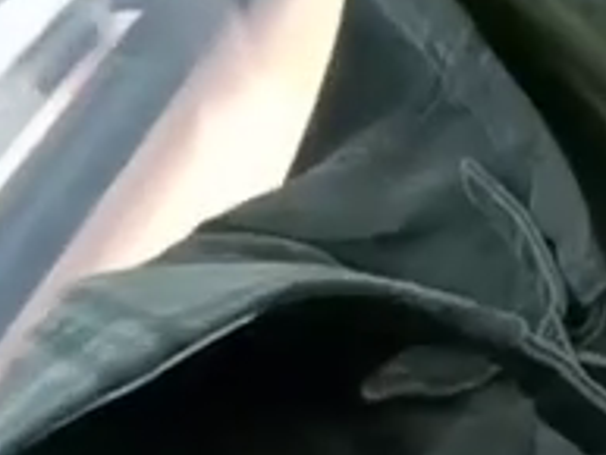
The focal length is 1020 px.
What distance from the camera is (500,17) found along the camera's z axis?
0.660 feet

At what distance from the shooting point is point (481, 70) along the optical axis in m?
0.202

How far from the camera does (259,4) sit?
44.4 centimetres

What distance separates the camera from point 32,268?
36.8 cm

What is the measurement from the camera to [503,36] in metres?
0.202

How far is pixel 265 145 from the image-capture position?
397 mm

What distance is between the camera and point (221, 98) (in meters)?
0.414
